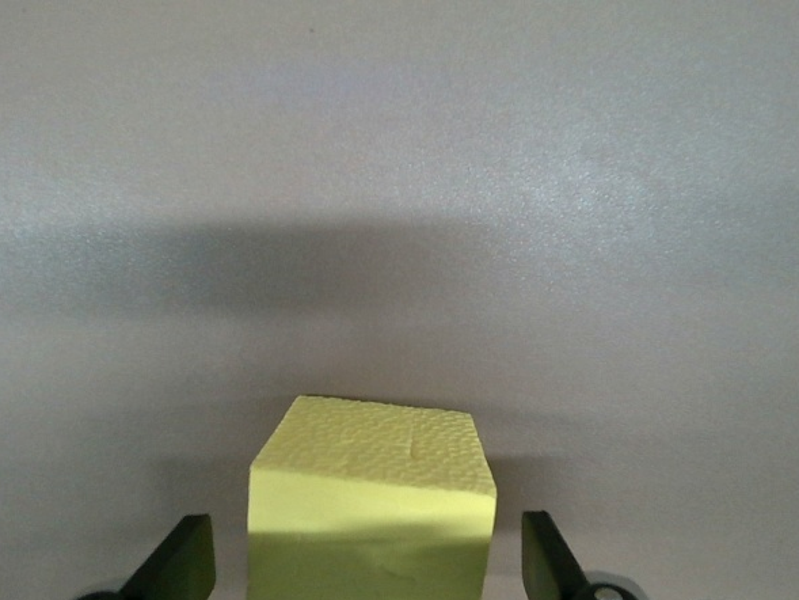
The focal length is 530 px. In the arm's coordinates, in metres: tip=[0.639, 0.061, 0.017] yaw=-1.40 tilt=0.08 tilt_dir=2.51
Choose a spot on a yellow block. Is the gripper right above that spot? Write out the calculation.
Yellow block: at (375, 496)
Spot straight below the gripper: (368, 519)
Error right in the picture: about 0.007 m
Error up in the picture: about 0.027 m
Picture right, in the arm's axes = (cos(yaw), sin(yaw)) = (cos(-1.40), sin(-1.40)) = (0.170, -0.985)
Picture up, in the arm's axes = (-sin(yaw), cos(yaw)) = (0.985, 0.170)
Move = error right * picture right + error up * picture up = 0.007 * (0.170, -0.985) + 0.027 * (0.985, 0.170) = (0.028, -0.002) m
Target = tip + move = (0.639, 0.061) + (0.028, -0.002) = (0.667, 0.059) m
Distance to move = sqrt(0.028^2 + (-0.002)^2) = 0.028 m
Lined up (within 0.02 m)? 0.028 >= 0.02, so no
